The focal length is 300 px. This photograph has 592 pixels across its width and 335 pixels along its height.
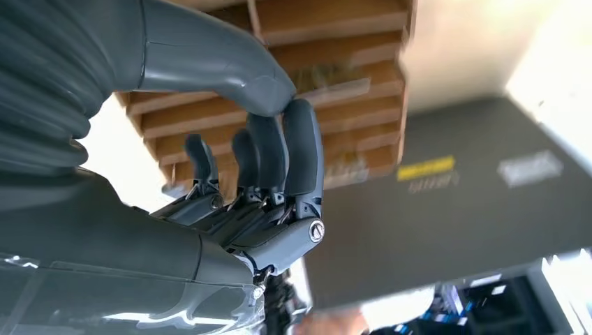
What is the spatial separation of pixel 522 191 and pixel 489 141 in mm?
83

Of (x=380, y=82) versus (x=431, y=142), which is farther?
(x=431, y=142)

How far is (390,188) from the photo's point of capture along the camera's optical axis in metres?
0.37

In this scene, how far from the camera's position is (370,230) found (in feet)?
1.11

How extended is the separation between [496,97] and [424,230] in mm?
265

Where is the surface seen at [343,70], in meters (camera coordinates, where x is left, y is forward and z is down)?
(-0.032, 0.199, -0.067)

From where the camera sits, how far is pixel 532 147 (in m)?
0.38

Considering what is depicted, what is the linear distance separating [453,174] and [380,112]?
7.47 inches

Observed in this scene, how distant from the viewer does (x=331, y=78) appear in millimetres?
197

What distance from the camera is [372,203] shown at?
0.36 meters

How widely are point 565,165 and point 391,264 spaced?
0.24 m

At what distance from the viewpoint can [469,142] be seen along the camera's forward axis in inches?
15.64

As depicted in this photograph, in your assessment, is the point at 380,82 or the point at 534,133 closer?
the point at 380,82

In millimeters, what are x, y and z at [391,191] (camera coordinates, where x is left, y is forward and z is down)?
(-119, 369, 24)

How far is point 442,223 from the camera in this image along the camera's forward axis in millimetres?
330

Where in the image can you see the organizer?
(336, 21)

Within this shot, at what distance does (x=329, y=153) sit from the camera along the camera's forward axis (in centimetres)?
25.1
